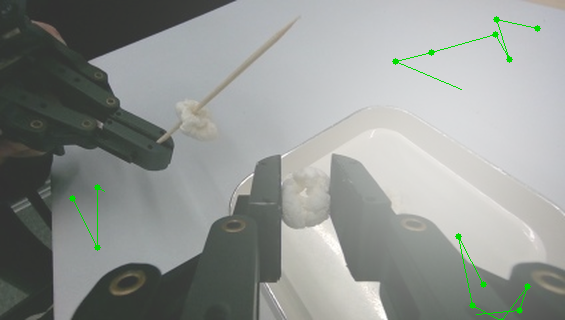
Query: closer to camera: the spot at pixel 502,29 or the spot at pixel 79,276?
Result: The spot at pixel 79,276
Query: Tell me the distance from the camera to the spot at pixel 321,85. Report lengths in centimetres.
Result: 28.3 centimetres
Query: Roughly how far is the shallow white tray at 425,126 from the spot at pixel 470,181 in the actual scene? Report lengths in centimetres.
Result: 4.7 centimetres
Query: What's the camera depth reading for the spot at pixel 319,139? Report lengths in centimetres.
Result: 21.7 centimetres
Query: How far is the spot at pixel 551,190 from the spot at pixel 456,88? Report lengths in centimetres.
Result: 10.8 centimetres
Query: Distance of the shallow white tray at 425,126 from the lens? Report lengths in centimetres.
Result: 20.4 centimetres
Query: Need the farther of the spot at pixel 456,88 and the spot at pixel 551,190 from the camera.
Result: The spot at pixel 456,88
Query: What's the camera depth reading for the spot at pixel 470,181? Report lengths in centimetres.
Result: 18.6 centimetres
